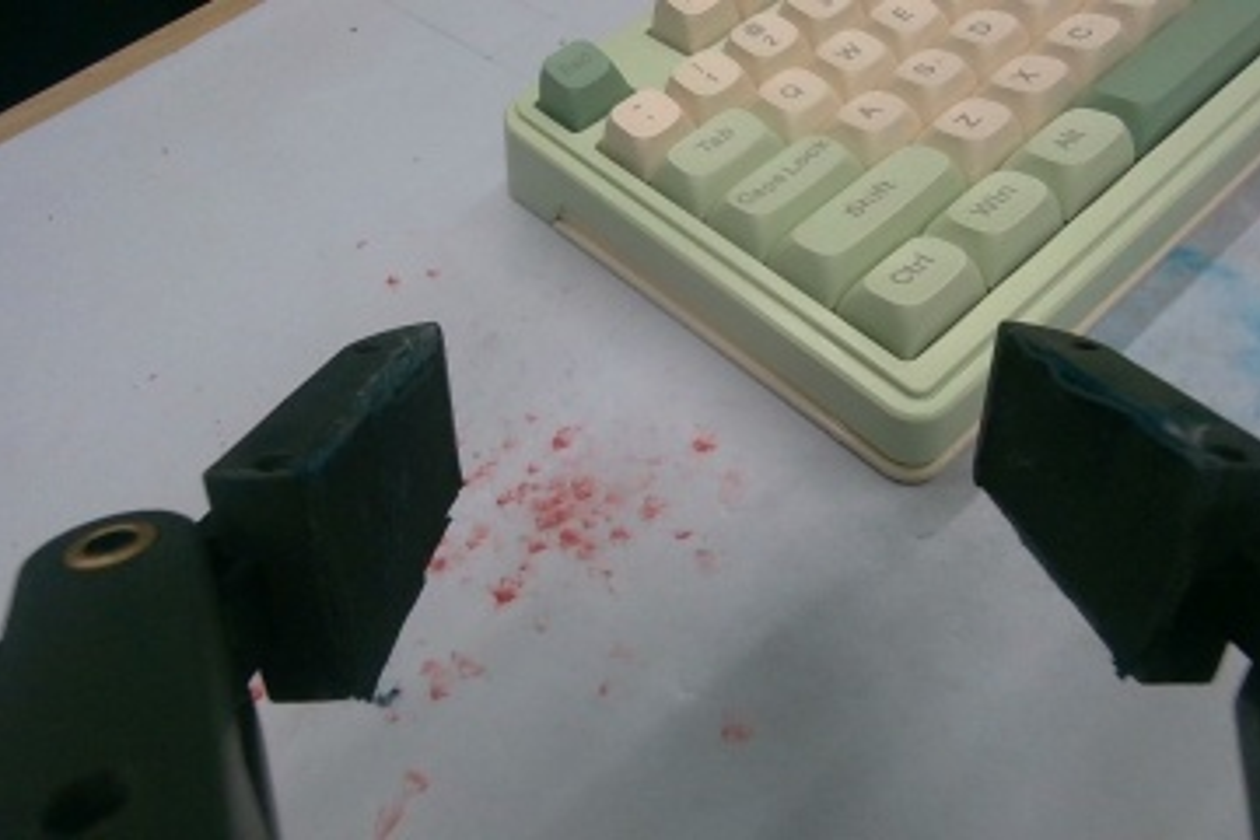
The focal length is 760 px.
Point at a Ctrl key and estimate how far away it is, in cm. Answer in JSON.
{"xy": [582, 85], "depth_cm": 18.1}
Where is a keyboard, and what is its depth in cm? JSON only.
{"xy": [873, 176], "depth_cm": 15.3}
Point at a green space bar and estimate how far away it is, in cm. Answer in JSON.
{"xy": [1216, 36], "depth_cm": 16.0}
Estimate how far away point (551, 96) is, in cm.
18.7
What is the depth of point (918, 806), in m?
0.115
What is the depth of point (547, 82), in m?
0.186
